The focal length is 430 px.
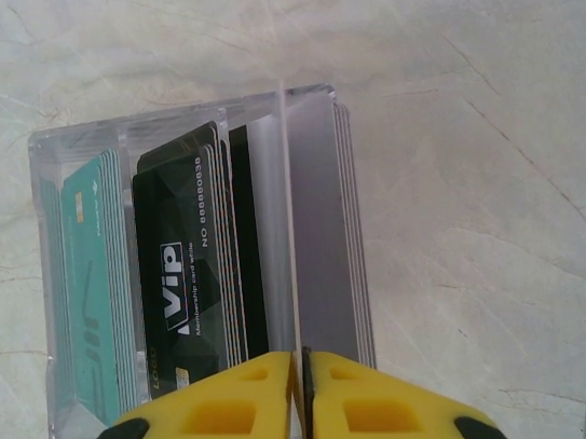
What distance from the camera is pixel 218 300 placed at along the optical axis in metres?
0.124

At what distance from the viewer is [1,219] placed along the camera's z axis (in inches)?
7.19

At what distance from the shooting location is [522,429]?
18.0 cm

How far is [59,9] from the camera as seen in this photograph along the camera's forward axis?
18.7cm

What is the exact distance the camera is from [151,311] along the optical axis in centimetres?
13.3

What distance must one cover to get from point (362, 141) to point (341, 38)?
0.156 feet

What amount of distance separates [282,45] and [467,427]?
0.168 metres

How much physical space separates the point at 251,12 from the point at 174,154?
0.093m

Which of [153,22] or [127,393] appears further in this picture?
[153,22]

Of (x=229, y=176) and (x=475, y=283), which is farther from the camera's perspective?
(x=475, y=283)

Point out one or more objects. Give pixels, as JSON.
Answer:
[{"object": "silver card", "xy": [325, 235]}]

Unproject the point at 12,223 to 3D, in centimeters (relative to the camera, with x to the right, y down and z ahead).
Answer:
(-12.2, 0.2, 18.2)

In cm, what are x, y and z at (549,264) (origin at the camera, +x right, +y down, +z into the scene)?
(11.2, 2.0, 18.3)

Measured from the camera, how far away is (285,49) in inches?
7.34

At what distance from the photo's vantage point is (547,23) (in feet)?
0.616

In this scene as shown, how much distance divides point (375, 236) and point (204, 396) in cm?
12.5

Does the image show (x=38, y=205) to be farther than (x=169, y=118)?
Yes

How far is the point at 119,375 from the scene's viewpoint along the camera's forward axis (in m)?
0.130
